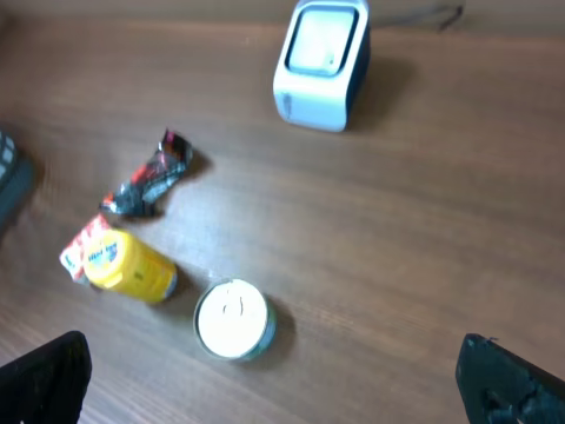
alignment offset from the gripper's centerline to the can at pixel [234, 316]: left by 0.04 m, down by 0.17 m
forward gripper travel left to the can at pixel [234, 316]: 0.21 m
